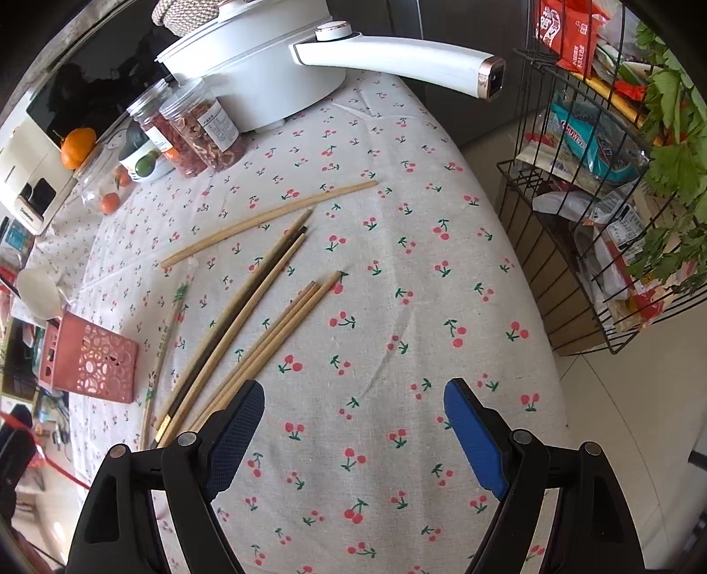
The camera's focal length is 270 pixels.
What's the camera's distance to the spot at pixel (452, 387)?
10.6 cm or so.
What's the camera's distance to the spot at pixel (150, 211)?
28.7 cm or so.
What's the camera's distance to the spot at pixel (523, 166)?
27.0 cm or so.
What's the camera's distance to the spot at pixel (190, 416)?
17.9 cm or so.
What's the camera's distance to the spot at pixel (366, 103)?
26.3 cm or so.
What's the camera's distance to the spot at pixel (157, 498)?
15.6 cm or so.
